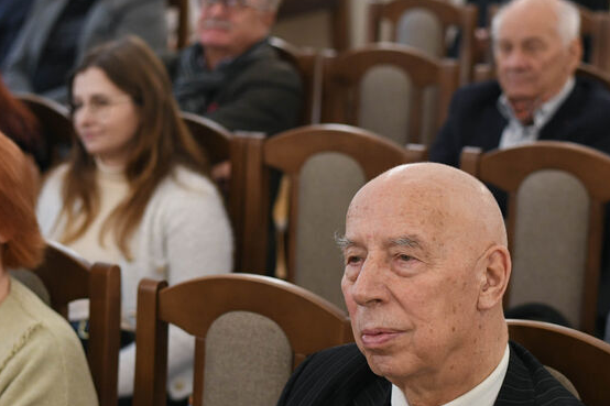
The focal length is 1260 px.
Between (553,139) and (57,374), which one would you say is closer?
(57,374)

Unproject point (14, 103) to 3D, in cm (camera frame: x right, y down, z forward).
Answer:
(-70, -24, 305)

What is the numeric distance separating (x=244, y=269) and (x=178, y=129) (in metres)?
0.34

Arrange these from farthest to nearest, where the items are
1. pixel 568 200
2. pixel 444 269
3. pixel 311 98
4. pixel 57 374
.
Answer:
1. pixel 311 98
2. pixel 568 200
3. pixel 57 374
4. pixel 444 269

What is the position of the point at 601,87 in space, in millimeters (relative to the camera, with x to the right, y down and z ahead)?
(754, -293, 3204)

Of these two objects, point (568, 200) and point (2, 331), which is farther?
point (568, 200)

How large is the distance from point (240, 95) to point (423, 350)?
215cm

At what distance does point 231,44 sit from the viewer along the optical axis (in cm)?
361

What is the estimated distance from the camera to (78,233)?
8.85ft

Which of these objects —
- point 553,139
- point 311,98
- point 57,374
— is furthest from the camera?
point 311,98

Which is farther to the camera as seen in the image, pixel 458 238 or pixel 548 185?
pixel 548 185

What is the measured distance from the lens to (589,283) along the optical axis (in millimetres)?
2362

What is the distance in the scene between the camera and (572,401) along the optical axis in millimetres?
1402

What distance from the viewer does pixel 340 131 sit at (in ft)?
8.43

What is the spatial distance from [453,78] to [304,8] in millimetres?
3200

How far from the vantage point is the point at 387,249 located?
138 centimetres

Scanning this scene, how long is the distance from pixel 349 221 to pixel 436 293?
0.46 ft

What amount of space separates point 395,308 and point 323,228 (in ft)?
3.98

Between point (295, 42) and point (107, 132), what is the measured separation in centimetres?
420

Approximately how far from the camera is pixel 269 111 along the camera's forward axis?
11.2ft

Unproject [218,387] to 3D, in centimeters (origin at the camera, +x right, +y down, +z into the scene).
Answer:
(-13, 27, 183)

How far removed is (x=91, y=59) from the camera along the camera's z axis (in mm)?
2789

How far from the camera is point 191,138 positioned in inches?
109
